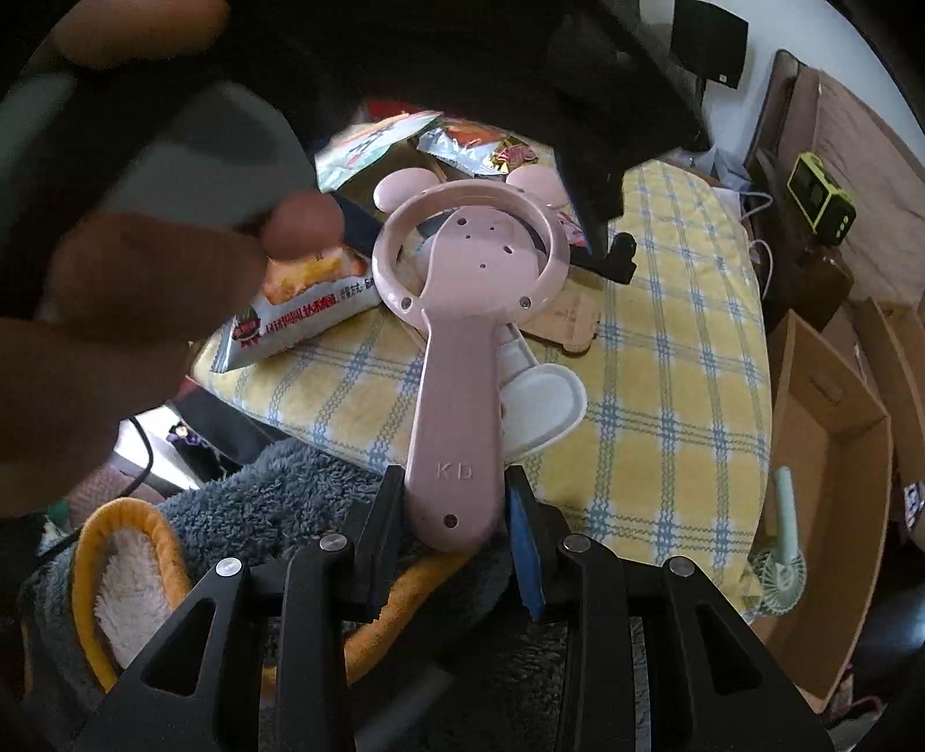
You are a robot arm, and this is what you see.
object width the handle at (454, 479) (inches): 1.1
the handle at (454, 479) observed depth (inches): 4.1
